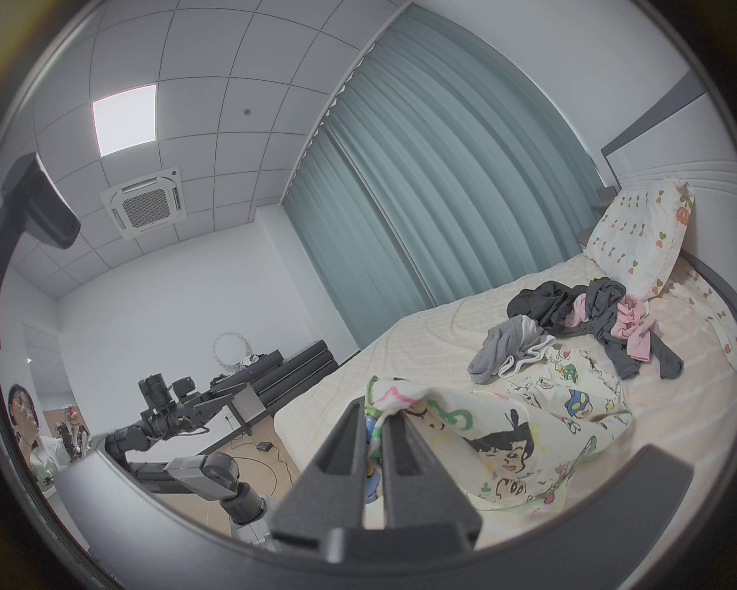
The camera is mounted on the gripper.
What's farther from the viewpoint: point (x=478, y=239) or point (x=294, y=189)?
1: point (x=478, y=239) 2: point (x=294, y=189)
2
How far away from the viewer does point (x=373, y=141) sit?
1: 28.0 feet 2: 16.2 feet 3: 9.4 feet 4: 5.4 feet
4
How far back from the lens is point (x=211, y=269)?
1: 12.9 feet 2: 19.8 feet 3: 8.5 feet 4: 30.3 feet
3
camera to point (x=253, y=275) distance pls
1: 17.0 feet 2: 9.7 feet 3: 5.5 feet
2
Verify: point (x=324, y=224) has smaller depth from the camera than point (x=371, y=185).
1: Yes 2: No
2
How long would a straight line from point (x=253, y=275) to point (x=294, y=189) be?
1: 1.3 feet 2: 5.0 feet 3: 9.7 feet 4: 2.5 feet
2
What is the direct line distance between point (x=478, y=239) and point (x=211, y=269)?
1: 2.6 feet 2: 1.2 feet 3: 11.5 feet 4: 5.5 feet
3
